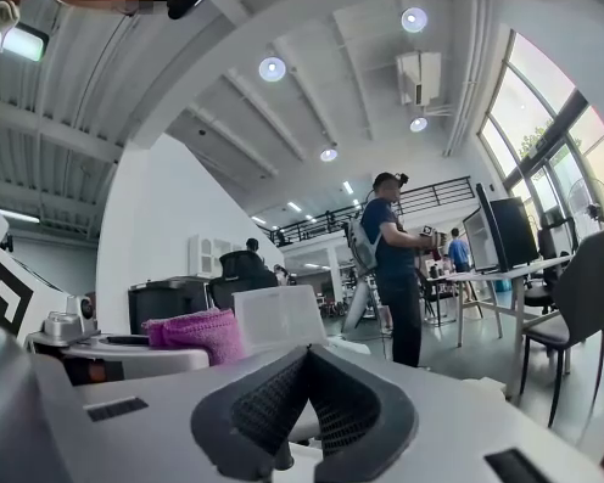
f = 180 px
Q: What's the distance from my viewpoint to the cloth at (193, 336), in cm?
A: About 11.1 cm.
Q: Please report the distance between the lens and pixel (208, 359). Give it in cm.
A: Roughly 11.3 cm from the viewpoint.
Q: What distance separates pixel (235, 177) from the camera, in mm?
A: Roughly 6687 mm.
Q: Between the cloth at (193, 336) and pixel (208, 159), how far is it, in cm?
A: About 678.8 cm.
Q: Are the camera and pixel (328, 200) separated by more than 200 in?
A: yes
